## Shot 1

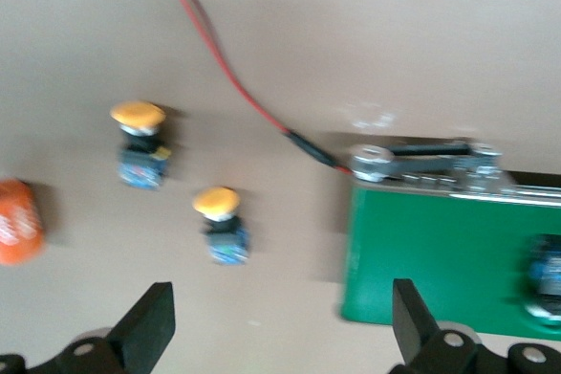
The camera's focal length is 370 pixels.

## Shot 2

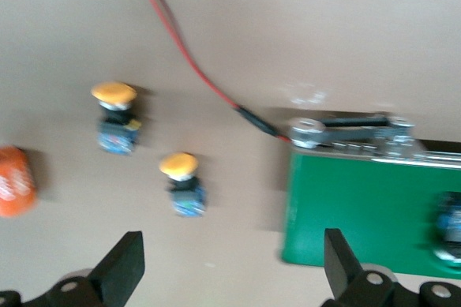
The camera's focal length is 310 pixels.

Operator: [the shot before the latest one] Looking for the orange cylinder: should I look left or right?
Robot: Left.
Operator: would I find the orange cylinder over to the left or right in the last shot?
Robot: Left.
